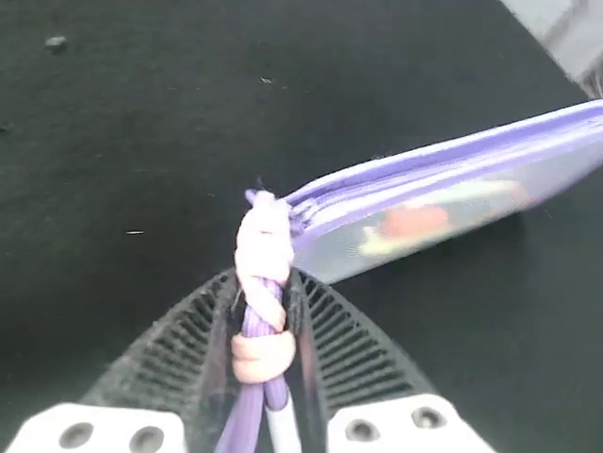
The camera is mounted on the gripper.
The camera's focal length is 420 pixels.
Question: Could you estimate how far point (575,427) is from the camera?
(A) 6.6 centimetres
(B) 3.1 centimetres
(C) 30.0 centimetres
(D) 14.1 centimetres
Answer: (C)

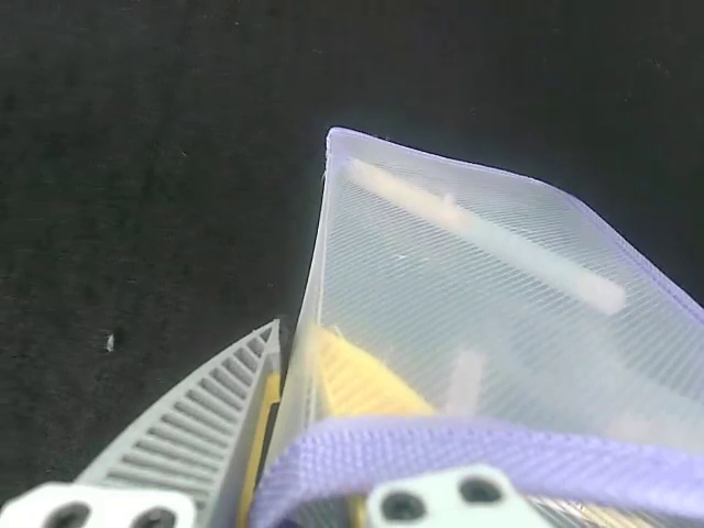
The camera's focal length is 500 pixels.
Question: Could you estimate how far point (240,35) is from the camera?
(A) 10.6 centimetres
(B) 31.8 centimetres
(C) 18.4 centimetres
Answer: (B)

